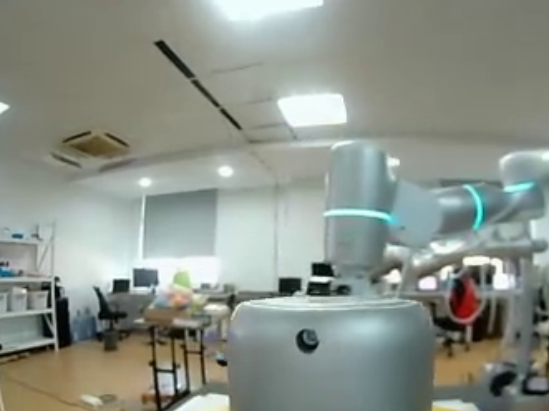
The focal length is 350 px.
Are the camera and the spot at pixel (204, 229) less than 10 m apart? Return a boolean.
True
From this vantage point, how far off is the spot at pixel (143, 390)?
2.71 m.
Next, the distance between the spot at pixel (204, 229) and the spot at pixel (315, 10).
4.08 m.
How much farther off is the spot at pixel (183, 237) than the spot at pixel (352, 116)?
2.03 m.
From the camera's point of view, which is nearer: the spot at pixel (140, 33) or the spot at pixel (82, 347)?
The spot at pixel (140, 33).
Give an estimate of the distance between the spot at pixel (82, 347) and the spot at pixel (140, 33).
4.12 m.
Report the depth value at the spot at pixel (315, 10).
2.00 m.
